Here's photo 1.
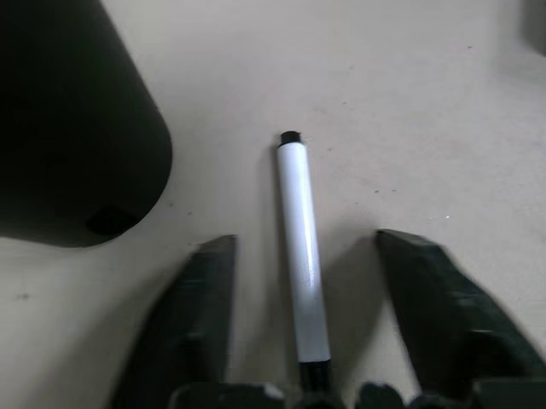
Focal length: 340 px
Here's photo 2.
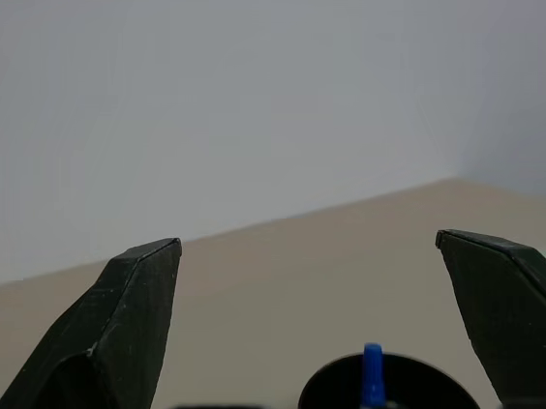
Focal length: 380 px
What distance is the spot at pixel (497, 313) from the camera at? Approximately 7.9 cm
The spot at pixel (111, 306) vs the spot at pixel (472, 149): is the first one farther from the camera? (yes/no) No
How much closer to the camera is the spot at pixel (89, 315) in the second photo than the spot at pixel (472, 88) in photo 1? 6.1 cm
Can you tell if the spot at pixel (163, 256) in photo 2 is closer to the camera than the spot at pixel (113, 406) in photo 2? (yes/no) No
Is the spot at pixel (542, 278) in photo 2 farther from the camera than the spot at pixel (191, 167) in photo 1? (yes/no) No
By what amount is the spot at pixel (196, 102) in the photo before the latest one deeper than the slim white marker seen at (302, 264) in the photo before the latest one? Approximately 2.8 cm
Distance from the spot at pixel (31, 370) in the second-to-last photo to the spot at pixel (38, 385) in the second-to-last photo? Approximately 0.5 cm
